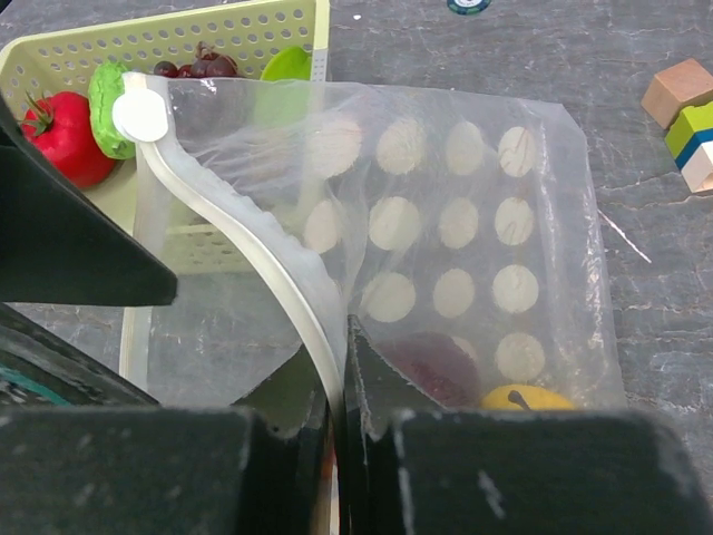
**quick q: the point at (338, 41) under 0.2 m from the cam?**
no

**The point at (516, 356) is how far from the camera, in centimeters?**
21.1 cm from the camera.

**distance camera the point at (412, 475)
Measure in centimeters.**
It's 3.1 cm away.

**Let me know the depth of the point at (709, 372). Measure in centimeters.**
It's about 29.0 cm away.

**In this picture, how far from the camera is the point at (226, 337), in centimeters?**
Looks like 35.2 cm.

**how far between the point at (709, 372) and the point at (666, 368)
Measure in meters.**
About 0.022 m, straight-line.

